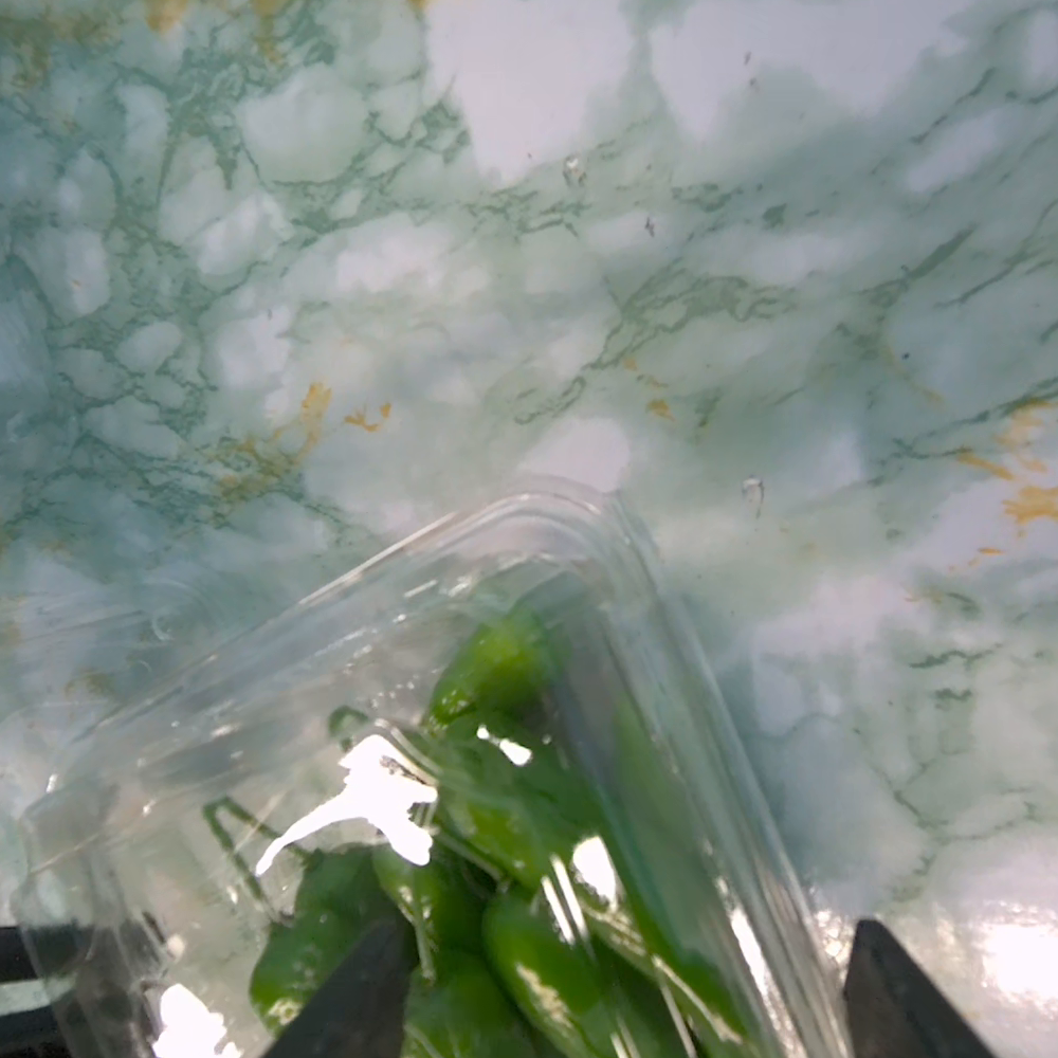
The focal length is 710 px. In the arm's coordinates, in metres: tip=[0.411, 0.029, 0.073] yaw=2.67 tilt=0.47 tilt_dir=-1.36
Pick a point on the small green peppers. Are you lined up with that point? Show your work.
Small green peppers: pixel (546, 971)
Going straight down, the gripper lands at: (687, 784)
Error right in the picture: about -0.019 m
Error up in the picture: about -0.021 m
Picture right, in the arm's axes = (cos(yaw), sin(yaw)) = (cos(2.67), sin(2.67)) = (-0.891, 0.454)
Picture up, in the arm's axes = (-sin(yaw), cos(yaw)) = (-0.454, -0.891)
Move = error right * picture right + error up * picture up = -0.019 * (-0.891, 0.454) + (-0.021) * (-0.454, -0.891) = (0.026, 0.010) m
Goal = tip + move = (0.411, 0.029) + (0.026, 0.010) = (0.437, 0.039) m
Length of the move = sqrt(0.026^2 + 0.010^2) = 0.028 m
Lined up (within 0.02 m)? 0.028 >= 0.02, so no
